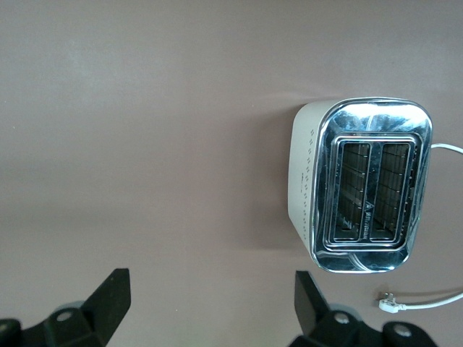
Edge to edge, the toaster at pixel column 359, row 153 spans 20.2 centimeters.
